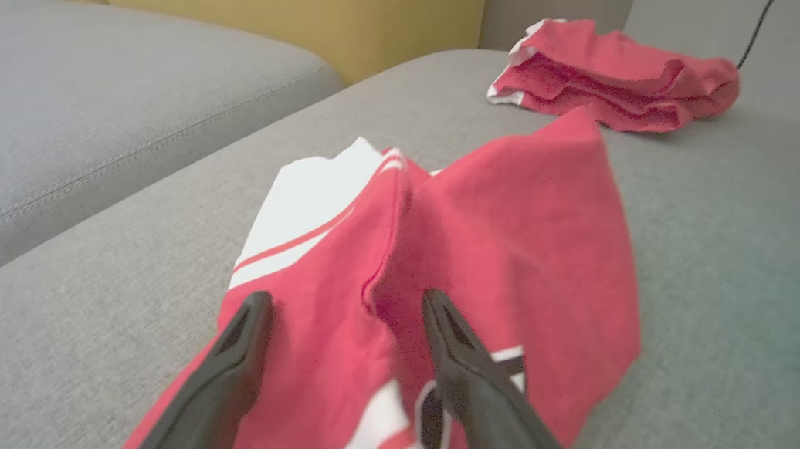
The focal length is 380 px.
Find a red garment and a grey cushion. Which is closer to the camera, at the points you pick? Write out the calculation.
Red garment: at (645, 87), depth ≈ 25.7 cm
Grey cushion: at (65, 99), depth ≈ 45.3 cm
Comparison: 25.7 < 45.3
Closer: red garment
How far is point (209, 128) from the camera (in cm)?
45.8
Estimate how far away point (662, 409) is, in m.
0.139
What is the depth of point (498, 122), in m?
0.297
